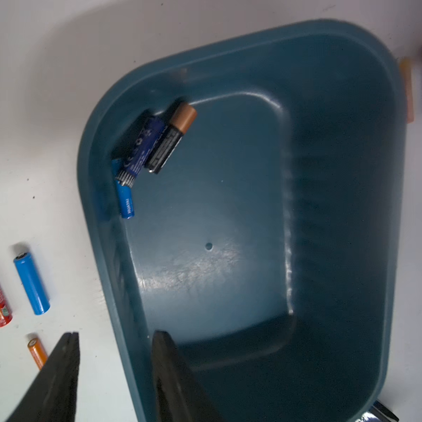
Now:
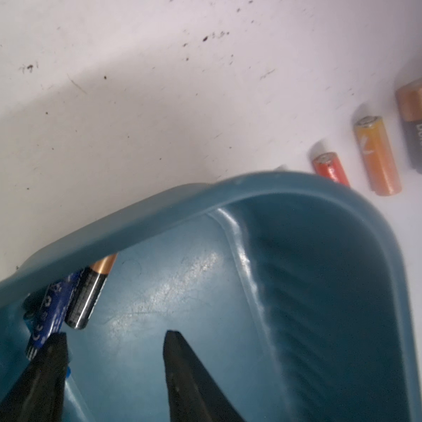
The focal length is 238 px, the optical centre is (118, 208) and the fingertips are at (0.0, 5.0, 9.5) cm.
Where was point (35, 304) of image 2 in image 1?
[125, 148]
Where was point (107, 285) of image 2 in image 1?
[181, 143]
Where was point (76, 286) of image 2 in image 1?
[159, 137]
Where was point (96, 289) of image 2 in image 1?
[173, 143]
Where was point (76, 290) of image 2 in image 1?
[158, 141]
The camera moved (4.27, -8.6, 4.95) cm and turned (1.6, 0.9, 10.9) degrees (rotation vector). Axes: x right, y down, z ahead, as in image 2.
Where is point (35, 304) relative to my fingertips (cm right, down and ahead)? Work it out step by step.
Same point in image 1: (125, 148)
Lens distortion: small
Without the rotation = (125, 148) rotated by (-1.6, -0.9, -10.9) degrees = (110, 155)
Parallax in y = 155 - 304 = -149 px
Pixels from centre = 155 - 208 = -53 px
Depth = (focal length * move down - pixels from centre * move ahead) / parallax = (238 * (-8.6) - (-53) * 4.95) / (-149) = (-2046.8 - (-262.35)) / (-149) = -1784.45 / (-149) = 12.0 cm
Right of the camera ≈ -4.2 cm
Down from the camera ≈ 4.5 cm
Offset = (right, down, depth) - fingertips = (-4.2, 4.5, 12.0) - (0.0, 5.0, 9.5) = (-4.2, -0.5, 2.5) cm
Is that point where the fingertips would close? no
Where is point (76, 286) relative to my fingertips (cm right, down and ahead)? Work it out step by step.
Same point in image 1: (159, 137)
Lens distortion: small
Without the rotation = (159, 137) rotated by (-1.6, -0.9, -10.9) degrees = (141, 138)
Parallax in y = 138 - 286 = -148 px
Pixels from centre = 138 - 208 = -70 px
Depth = (focal length * move down - pixels from centre * move ahead) / parallax = (238 * (-8.6) - (-70) * 4.95) / (-148) = (-2046.8 - (-346.5)) / (-148) = -1700.3 / (-148) = 11.5 cm
Right of the camera ≈ -2.0 cm
Down from the camera ≈ 3.5 cm
Offset = (right, down, depth) - fingertips = (-2.0, 3.5, 11.5) - (0.0, 5.0, 9.5) = (-2.0, -1.5, 2.0) cm
Is that point where the fingertips would close? no
